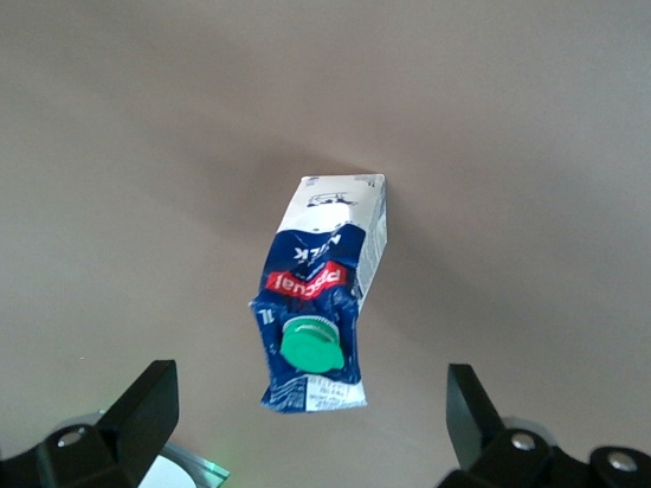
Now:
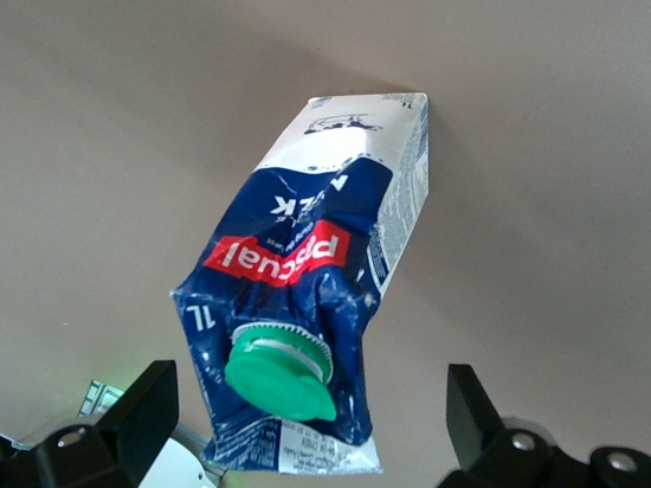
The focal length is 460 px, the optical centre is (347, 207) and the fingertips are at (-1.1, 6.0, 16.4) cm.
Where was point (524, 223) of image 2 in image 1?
[455, 261]
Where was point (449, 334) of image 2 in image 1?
[406, 345]
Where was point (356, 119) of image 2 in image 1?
[340, 196]
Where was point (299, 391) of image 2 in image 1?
[324, 352]
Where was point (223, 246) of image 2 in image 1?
[273, 278]
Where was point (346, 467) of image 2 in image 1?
[346, 401]
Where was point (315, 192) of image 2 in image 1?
[319, 245]
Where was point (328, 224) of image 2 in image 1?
[333, 263]
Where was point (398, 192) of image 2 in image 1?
[367, 242]
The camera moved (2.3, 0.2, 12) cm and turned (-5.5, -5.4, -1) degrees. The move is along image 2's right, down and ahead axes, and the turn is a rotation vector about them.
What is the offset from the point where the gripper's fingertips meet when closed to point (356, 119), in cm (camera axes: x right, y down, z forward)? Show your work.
Same point in image 1: (340, 196)
Lens distortion: small
Corrected for the turn = (340, 196) rotated by (5.5, 5.4, 1) degrees = (384, 152)
Shift in y = 152 − 119 = 33 px
Pixels from centre = 152 − 207 = -55 px
Depth = (focal length × move down − pixels from centre × move ahead) ÷ shift = (460 × 0.2 − (-55) × 12) ÷ 33 = (92 − (-660)) ÷ 33 = 752 ÷ 33 = 22.8 cm
Right of the camera = (x − centre x) × depth ÷ focal length = (356 − 347) × 22.8 ÷ 460 = 0.4 cm
Down from the camera = (y − centre y) × depth ÷ focal length = (119 − 207) × 22.8 ÷ 460 = -4.4 cm
Offset = (right, down, depth) − fingertips = (0.4, -4.4, 22.8) − (-1.1, 6.0, 16.4) = (1.5, -10.4, 6.4) cm
If I closed now, would that point be between the fingertips? no
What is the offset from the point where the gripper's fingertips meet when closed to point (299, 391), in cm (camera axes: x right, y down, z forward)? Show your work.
Same point in image 1: (324, 352)
Lens distortion: small
Corrected for the turn = (324, 352) rotated by (5.5, 5.4, 1) degrees = (365, 305)
Shift in y = 305 − 391 = -86 px
Pixels from centre = 305 − 207 = 98 px
Depth = (focal length × move down − pixels from centre × move ahead) ÷ shift = (460 × 0.2 − 98 × 12) ÷ (-86) = (92 − 1176) ÷ (-86) = -1084 ÷ (-86) = 12.6 cm
Right of the camera = (x − centre x) × depth ÷ focal length = (299 − 347) × 12.6 ÷ 460 = -1.3 cm
Down from the camera = (y − centre y) × depth ÷ focal length = (391 − 207) × 12.6 ÷ 460 = 5.0 cm
Offset = (right, down, depth) − fingertips = (-1.3, 5.0, 12.6) − (-1.1, 6.0, 16.4) = (-0.2, -1.0, -3.8) cm
If I closed now, would that point be between the fingertips? maybe
